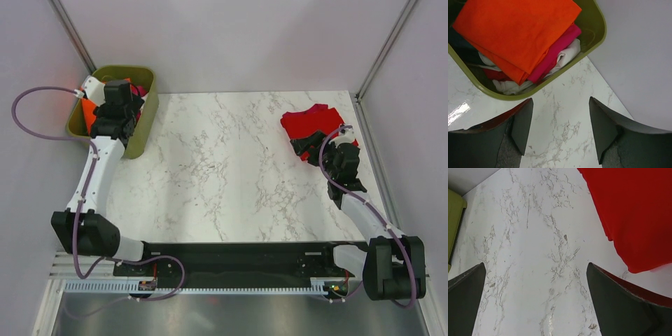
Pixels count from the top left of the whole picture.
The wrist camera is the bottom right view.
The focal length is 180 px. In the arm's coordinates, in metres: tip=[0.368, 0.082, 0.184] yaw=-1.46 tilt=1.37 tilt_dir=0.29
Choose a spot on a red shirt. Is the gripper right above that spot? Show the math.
Red shirt: pixel (645, 196)
Where the gripper would land: (612, 294)
Gap right in the image ≈ 0.083 m
Gap up in the image ≈ 0.087 m
Image right, in the arm's axes = (cos(yaw), sin(yaw)) = (cos(-1.46), sin(-1.46)) = (0.111, -0.994)
Image up, in the arm's axes = (-sin(yaw), cos(yaw)) = (0.994, 0.111)
Move = gap right · image right + gap up · image up = 0.083 · (0.111, -0.994) + 0.087 · (0.994, 0.111) = (0.096, -0.073) m
Goal = tip + move = (0.368, 0.082) + (0.096, -0.073) = (0.464, 0.009) m
Distance to move = √(0.096² + (-0.073)²) = 0.121 m
Lined up (within 0.02 m)? 0.121 ≥ 0.02, so no
